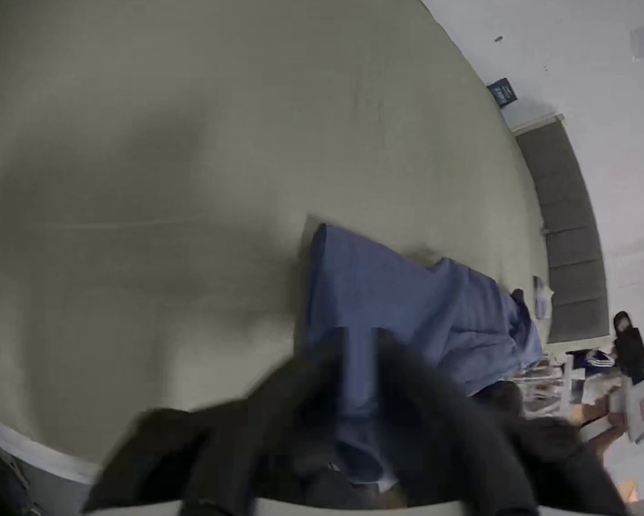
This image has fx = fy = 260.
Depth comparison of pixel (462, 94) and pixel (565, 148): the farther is pixel (565, 148).
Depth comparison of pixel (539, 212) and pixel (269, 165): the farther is pixel (539, 212).
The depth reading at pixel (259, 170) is 0.156 metres.
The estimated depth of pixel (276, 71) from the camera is 0.167 metres.
